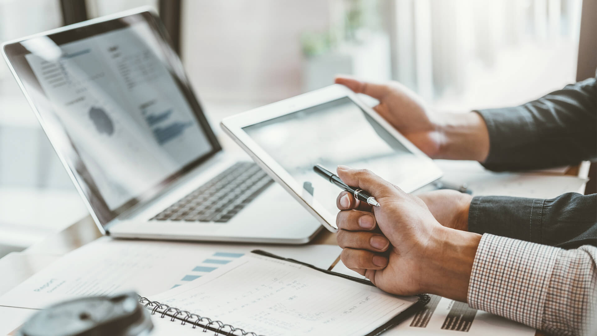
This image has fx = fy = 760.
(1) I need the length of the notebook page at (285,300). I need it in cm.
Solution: 19.5
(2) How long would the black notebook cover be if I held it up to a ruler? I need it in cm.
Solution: 20.0
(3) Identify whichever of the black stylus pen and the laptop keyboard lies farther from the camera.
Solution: laptop keyboard
